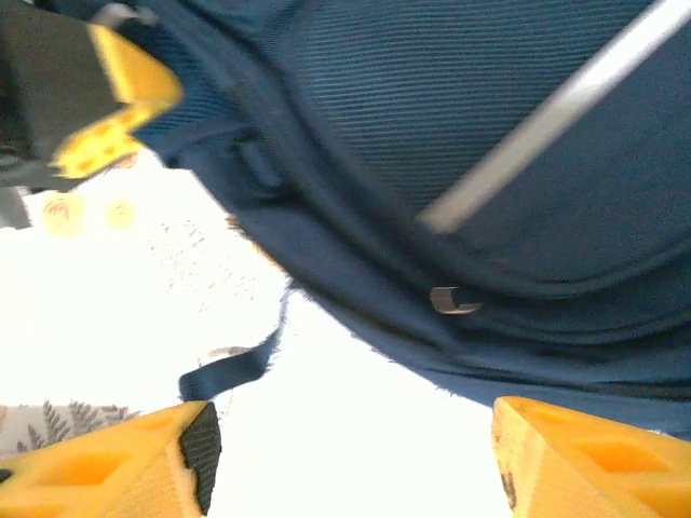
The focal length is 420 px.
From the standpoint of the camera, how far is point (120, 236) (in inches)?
10.26

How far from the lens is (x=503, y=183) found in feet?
0.592

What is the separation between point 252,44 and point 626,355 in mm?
218

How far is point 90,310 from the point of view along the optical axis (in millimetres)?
259

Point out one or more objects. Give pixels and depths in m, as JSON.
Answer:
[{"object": "loose strap", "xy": [232, 372], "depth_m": 0.231}]

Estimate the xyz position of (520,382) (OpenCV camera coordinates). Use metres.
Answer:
(0.076, 0.055, 0.185)

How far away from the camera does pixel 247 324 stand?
24.1cm

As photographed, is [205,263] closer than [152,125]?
No

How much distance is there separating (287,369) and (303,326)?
2.6 cm

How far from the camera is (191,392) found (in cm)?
22.6

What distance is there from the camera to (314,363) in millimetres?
232

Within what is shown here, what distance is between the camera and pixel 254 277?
243 millimetres

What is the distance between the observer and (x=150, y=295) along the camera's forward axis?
0.831 feet

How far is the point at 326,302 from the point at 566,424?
0.436ft

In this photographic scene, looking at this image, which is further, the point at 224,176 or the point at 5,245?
the point at 5,245

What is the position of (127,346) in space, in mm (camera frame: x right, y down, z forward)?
(-133, 53, 252)

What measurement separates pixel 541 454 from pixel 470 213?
12.8 cm

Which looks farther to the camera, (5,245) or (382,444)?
(5,245)
